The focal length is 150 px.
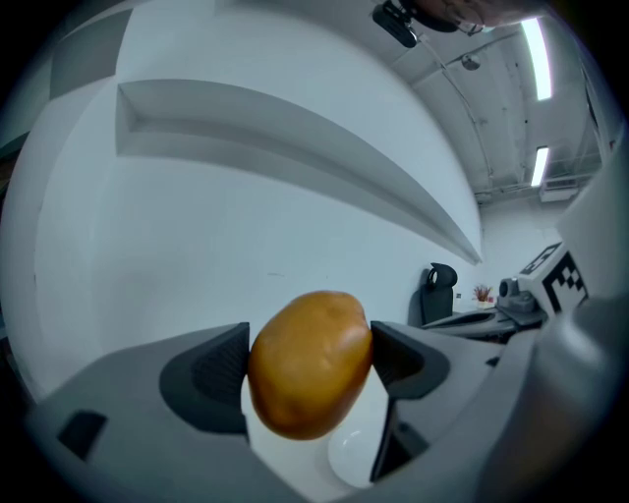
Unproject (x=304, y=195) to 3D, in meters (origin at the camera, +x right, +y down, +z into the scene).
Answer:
(-0.035, -0.185, 0.466)

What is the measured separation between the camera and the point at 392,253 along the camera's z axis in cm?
68.2

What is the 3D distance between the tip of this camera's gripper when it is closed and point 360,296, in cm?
50.6

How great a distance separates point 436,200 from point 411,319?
28.55 inches

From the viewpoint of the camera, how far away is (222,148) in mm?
345

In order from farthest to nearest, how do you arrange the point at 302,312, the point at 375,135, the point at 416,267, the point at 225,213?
the point at 416,267
the point at 375,135
the point at 225,213
the point at 302,312

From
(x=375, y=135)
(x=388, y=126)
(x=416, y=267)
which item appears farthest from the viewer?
(x=416, y=267)

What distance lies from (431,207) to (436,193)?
0.340 feet

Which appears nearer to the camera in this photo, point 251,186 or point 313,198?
point 251,186

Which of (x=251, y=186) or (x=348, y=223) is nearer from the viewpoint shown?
(x=251, y=186)

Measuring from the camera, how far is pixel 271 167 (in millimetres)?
416

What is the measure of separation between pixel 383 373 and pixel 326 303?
0.051 metres

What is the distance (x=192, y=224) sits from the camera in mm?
313

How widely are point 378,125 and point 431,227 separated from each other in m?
0.898

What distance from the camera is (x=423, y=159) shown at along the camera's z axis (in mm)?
609

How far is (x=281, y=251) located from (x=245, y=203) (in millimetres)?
169

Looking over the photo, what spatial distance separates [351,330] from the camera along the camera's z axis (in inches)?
2.55

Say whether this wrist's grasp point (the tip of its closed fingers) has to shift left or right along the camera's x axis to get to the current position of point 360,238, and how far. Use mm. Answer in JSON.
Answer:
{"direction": "right", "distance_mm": 174}

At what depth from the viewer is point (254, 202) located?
15.37 inches

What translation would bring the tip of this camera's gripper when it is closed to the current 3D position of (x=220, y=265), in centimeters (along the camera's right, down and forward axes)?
(-25.1, -1.7, 23.5)

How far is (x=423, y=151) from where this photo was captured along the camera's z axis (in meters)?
0.628

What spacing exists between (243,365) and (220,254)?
1.159ft

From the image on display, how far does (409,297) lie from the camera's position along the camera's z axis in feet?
2.514

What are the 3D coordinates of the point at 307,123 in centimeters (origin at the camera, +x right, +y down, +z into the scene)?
(-2.2, -37.4, 35.1)

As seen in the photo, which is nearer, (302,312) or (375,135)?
(302,312)

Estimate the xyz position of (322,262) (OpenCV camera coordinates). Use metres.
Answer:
(0.027, 0.037, 0.488)

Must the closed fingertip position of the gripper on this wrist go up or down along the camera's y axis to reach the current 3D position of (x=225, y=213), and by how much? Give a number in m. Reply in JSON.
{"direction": "up", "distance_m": 0.155}
